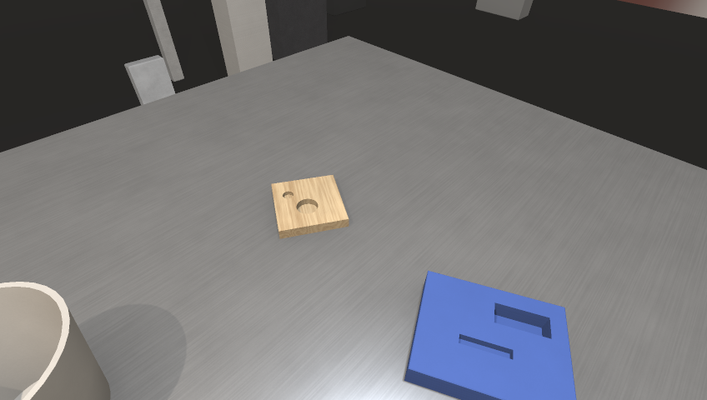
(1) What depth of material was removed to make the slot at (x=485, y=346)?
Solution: Roughly 0.006 metres
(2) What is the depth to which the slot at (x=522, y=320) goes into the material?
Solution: Roughly 0.014 metres
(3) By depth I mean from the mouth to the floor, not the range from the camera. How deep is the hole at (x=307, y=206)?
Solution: Roughly 0.007 metres
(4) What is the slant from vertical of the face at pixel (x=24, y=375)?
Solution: Roughly 10 deg
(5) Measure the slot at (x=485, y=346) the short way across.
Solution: Roughly 0.007 metres
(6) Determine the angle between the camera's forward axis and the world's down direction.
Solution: Roughly 47 deg
